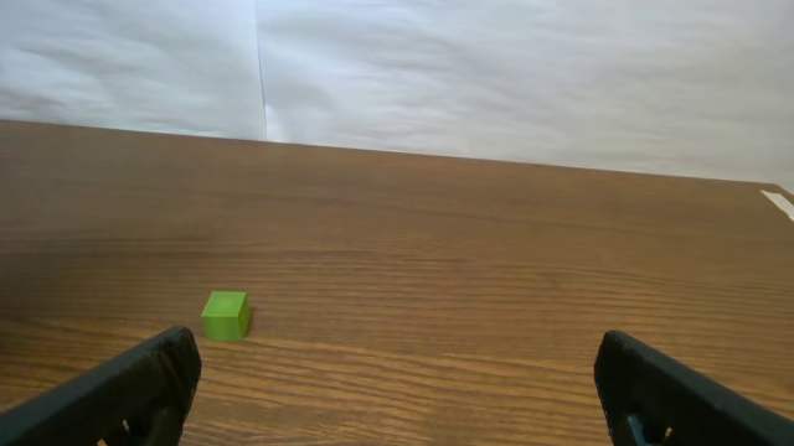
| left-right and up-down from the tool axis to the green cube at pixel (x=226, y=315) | 12.8 centimeters to the left, then 12.5 centimeters down. |
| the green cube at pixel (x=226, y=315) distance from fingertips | 23.8 centimeters. |
